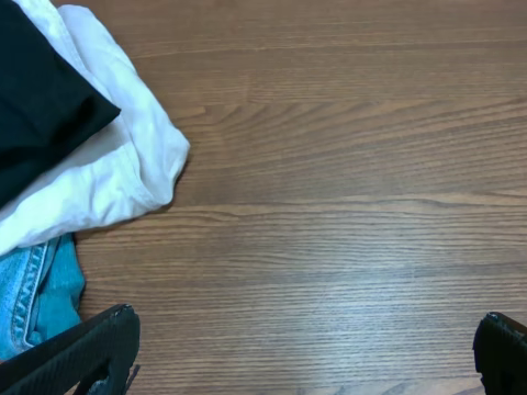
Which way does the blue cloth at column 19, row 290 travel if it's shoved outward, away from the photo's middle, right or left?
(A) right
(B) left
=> B
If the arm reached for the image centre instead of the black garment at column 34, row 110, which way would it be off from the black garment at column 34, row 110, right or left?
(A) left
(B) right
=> B
